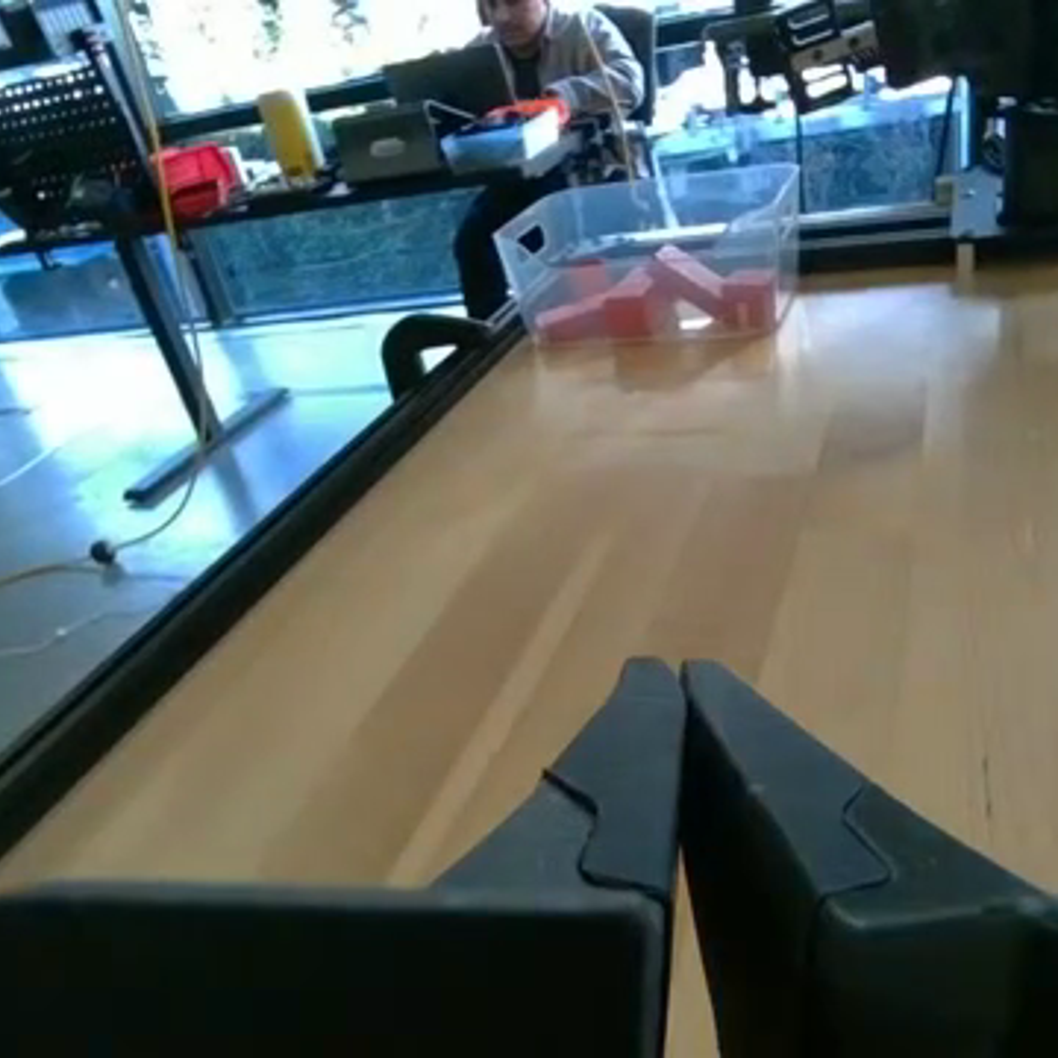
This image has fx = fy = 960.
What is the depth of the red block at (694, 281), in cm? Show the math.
Real size ~ 5.1 cm
Edge pixels: (653, 261), (721, 295)
Size in pixels = sqrt((721 - 653)**2 + (295 - 261)**2) = 76 px
Depth = focal length * real size / size in pixels = 960 * 5.1 / 76 = 64.4 cm
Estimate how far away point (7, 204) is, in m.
2.289
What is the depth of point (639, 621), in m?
0.374
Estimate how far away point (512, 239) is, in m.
0.662
